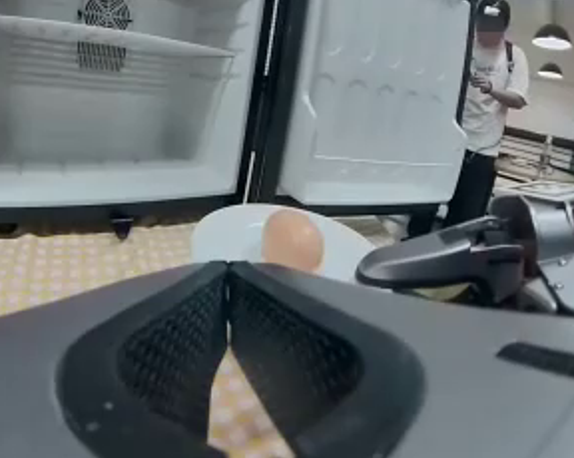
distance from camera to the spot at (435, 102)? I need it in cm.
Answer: 50.6
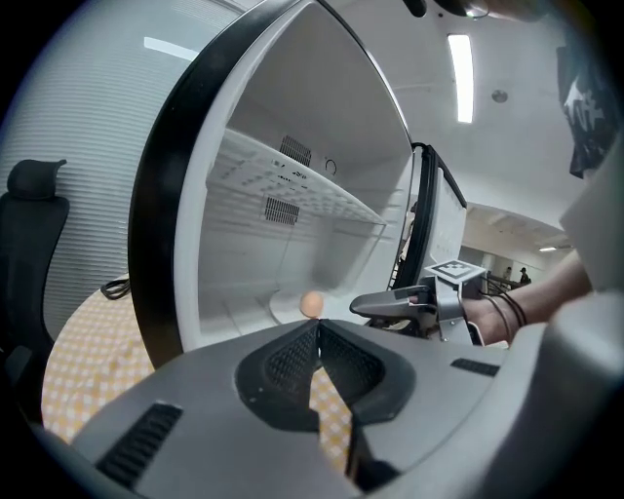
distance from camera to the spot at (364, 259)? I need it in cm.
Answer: 37.0
